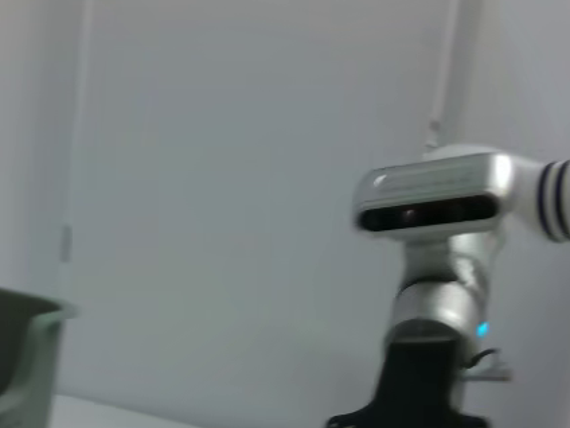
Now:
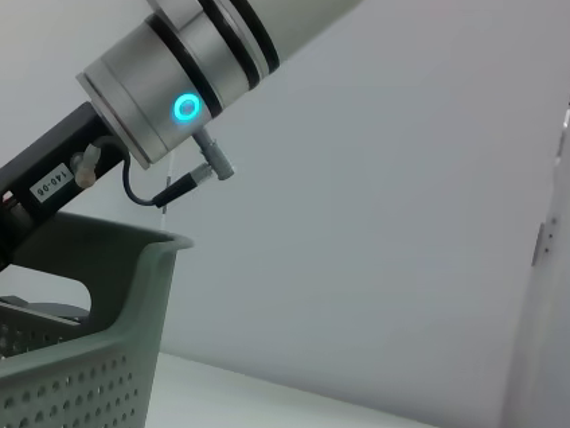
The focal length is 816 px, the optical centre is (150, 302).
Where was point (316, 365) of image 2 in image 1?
[214, 403]
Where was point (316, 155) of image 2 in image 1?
[207, 206]
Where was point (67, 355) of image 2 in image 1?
out of view
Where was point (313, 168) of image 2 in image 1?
[205, 218]
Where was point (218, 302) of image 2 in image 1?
[120, 345]
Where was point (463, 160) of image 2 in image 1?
[338, 211]
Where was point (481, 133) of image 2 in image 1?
[353, 186]
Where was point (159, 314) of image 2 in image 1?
[50, 377]
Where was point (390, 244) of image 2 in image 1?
[277, 288]
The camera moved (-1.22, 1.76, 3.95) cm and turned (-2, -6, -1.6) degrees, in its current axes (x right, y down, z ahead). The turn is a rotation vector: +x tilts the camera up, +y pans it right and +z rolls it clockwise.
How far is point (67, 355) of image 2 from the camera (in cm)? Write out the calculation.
In image 1: out of view, so can't triangulate
Depth ≈ 30.3 cm
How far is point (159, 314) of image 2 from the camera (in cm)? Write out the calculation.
In image 1: (50, 377)
Lens distortion: small
Without the rotation = (50, 377) rotated by (2, 6, 1.6) degrees = (134, 346)
Parallax in y = 346 − 314 = 32 px
Pixels from centre = 346 − 302 = 44 px
Depth = (focal length × move down − pixels from centre × move ahead) ÷ parallax = (816 × 1.76 − 44 × 3.95) ÷ 32 = (1436.16 − 173.8) ÷ 32 = 1262.36 ÷ 32 = 39.4 cm
